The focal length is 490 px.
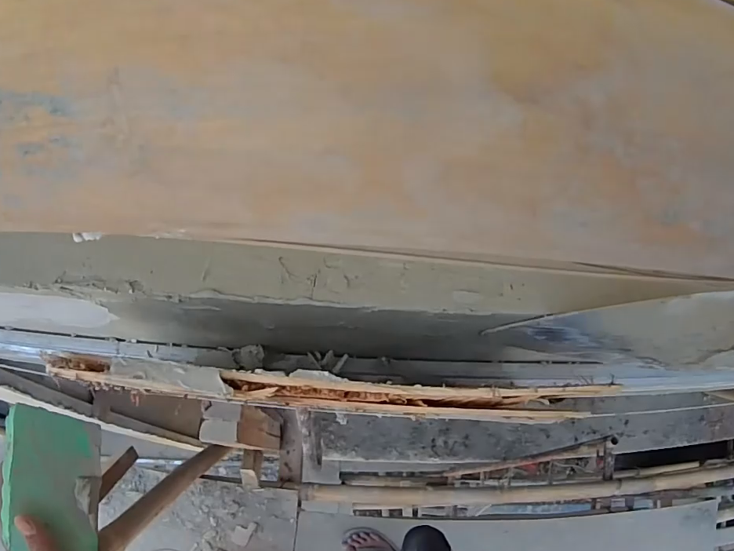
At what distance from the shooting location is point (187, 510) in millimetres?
1270

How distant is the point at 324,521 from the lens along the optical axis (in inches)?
50.93

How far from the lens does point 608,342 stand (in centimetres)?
18.9

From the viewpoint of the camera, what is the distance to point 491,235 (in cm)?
18.1

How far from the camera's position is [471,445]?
2308 mm

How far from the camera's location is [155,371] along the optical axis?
133 millimetres

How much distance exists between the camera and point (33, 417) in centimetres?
28.2

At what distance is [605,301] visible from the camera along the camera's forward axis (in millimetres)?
159
